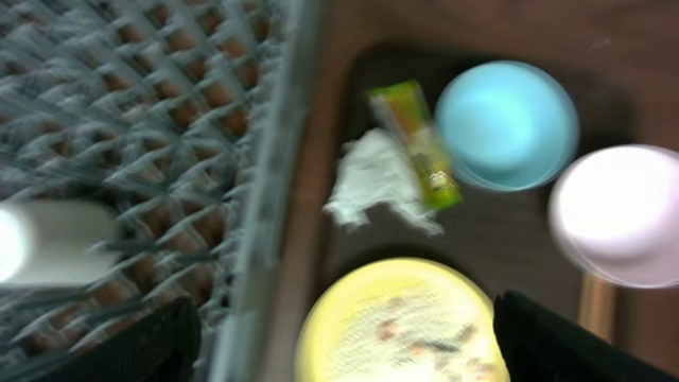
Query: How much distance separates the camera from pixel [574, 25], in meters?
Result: 0.380m, roughly.
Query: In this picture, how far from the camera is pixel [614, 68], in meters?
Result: It's roughly 0.371m from the lens.
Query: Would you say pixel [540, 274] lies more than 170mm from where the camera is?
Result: Yes.
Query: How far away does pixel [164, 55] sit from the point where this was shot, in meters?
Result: Roughly 0.357m.
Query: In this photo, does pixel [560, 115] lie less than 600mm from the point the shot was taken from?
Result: Yes.
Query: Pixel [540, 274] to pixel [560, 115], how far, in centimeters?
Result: Approximately 15.3cm.
